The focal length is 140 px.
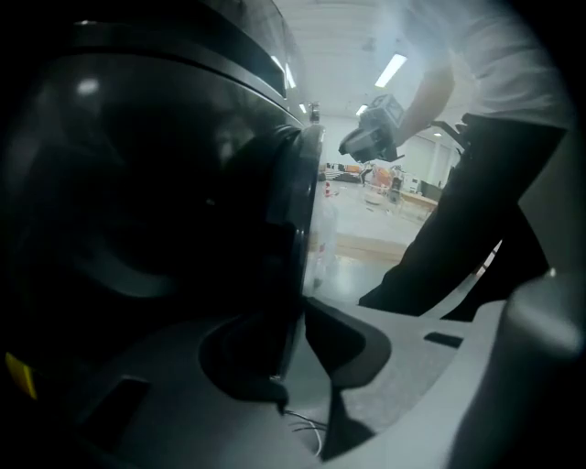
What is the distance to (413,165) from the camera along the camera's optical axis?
4.528 m

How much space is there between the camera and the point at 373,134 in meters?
0.272

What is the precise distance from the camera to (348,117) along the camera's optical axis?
447.2 centimetres

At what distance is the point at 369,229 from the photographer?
2084mm

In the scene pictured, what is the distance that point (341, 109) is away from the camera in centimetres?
401.9

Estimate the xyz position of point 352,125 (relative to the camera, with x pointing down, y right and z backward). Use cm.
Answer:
(-445.5, 241.7, -456.2)

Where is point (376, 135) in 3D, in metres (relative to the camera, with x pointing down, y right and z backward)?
(-0.247, 0.208, -0.273)

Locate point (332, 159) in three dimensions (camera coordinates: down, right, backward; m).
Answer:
(-3.279, 1.726, -5.626)

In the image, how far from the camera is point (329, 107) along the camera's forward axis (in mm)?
4081

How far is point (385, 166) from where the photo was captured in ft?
14.576

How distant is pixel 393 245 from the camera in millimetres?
1630

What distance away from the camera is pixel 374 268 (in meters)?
1.248
